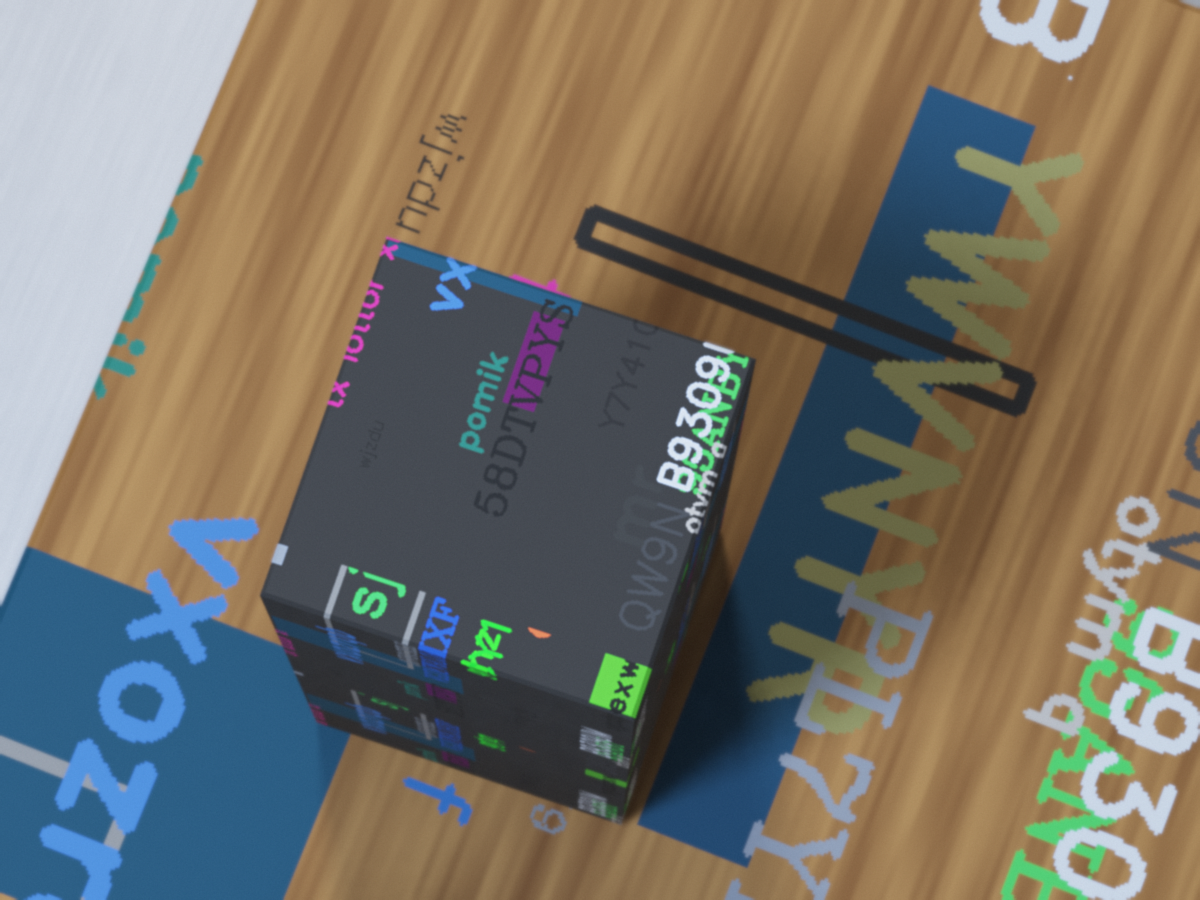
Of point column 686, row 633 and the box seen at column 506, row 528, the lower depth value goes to the box seen at column 506, row 528.
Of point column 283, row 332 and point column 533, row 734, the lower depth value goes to point column 533, row 734.
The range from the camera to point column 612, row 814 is 99.3 cm.
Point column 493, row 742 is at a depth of 93.2 cm.
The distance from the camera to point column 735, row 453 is 91.5 cm.
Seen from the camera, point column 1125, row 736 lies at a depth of 101.4 cm.
